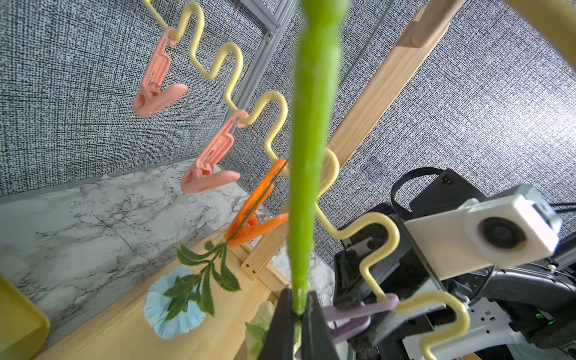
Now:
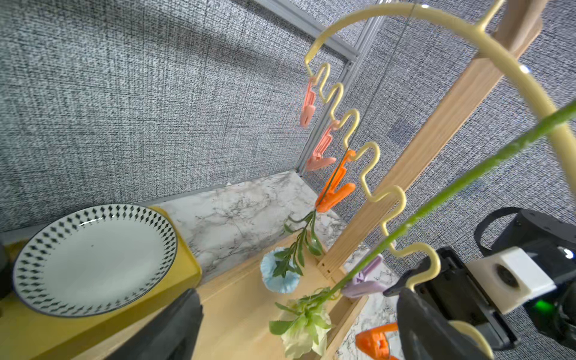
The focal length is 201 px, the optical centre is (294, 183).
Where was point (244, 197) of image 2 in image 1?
[134, 195]
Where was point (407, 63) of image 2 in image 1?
hidden
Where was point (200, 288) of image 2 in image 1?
[39, 358]
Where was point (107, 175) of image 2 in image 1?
out of view
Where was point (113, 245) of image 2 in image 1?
out of view
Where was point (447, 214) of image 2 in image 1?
[358, 196]
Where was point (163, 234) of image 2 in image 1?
out of view
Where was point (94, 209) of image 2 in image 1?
out of view
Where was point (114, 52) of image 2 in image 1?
out of view
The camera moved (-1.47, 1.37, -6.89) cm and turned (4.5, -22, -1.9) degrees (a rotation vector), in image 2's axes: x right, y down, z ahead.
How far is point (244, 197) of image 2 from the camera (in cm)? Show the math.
In image 1: (134, 195)
Lens distortion: small
With the camera's turn undone = (134, 195) rotated by (-4.5, 22, 1.9) degrees = (233, 204)
Parallax in x = 233 - 244 = -11 px
Pixels from centre = 233 - 294 = -61 px
Depth = (focal length * move right - pixels from centre * move ahead) / parallax = (201 * (-1.47) - (-61) * (-6.89)) / (-11) = (-295.47 - 420.29) / (-11) = -715.76 / (-11) = 65.1 cm
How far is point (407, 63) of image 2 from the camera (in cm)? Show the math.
In image 1: hidden, so can't triangulate
Estimated depth: about 61.6 cm
